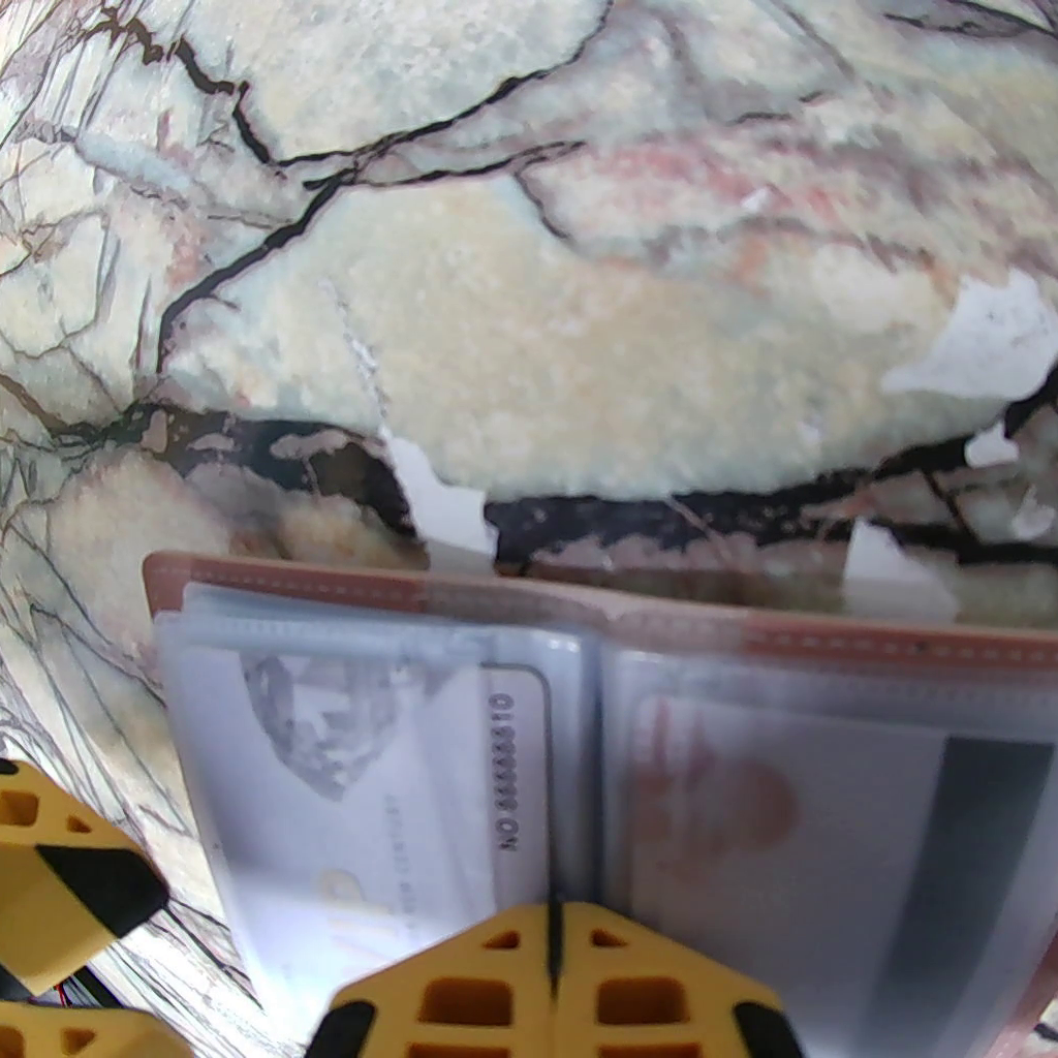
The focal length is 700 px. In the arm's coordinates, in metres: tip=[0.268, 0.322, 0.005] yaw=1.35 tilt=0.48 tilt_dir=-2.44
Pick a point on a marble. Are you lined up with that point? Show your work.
Marble: pixel (626, 258)
Going straight down, the gripper lands at: (577, 882)
Gap right in the picture ≈ 0.002 m
Gap up in the picture ≈ 0.084 m
Picture right, in the arm's axes = (cos(yaw), sin(yaw)) = (cos(1.35), sin(1.35)) = (0.219, 0.976)
Picture up, in the arm's axes = (-sin(yaw), cos(yaw)) = (-0.976, 0.219)
Move = gap right × picture right + gap up × picture up = 0.002 × (0.219, 0.976) + 0.084 × (-0.976, 0.219) = (-0.082, 0.020) m
New position = tip + move = (0.268, 0.322) + (-0.082, 0.020) = (0.186, 0.342) m
Distance to move = √((-0.082)² + 0.020²) = 0.084 m
Lined up (within 0.02 m)? 0.084 ≥ 0.02, so no
